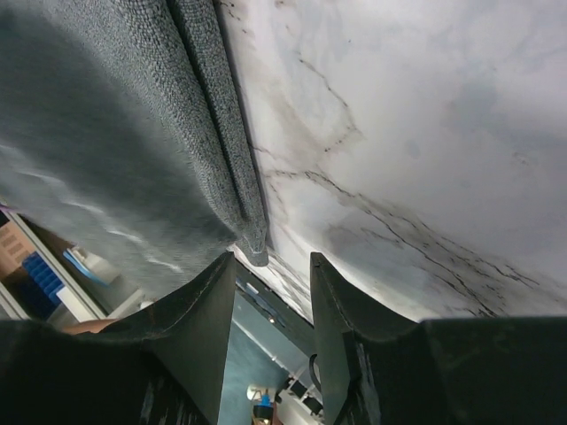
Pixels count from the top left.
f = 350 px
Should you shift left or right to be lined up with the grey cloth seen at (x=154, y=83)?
Left, I think.

